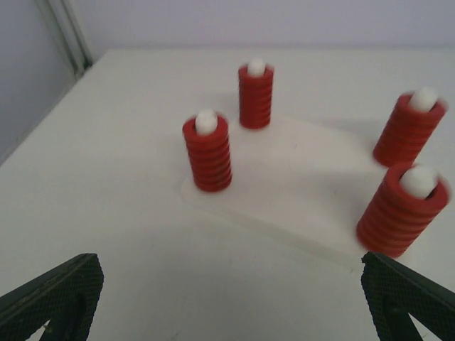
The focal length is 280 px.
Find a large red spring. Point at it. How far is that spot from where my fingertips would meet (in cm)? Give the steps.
Where the fingertips would meet: pixel (228, 273), depth ≈ 9.5 cm
Large red spring: pixel (409, 127), depth ≈ 18.5 cm
Forward = object depth − fingertip depth = 18.5 − 9.5 = 9.0 cm
Right of the fingertips ≈ 12.2 cm
Down from the fingertips ≈ -6.5 cm
Distance = √(forward² + right² + down²) = √(9.0² + 12.2² + (-6.5)²) = 16.5 cm
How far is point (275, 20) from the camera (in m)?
0.384
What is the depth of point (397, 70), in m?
0.344
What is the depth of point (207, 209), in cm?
21.1
